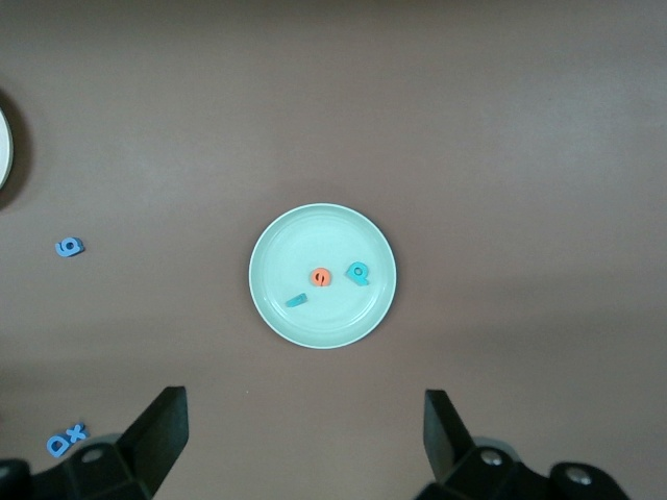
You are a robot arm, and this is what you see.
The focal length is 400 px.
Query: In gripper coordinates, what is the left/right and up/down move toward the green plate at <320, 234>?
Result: left: 0.7 cm, up: 3.7 cm
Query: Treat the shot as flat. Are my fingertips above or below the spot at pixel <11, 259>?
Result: below
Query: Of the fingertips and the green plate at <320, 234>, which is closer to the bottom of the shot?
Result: the fingertips
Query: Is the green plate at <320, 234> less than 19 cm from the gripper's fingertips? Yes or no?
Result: no
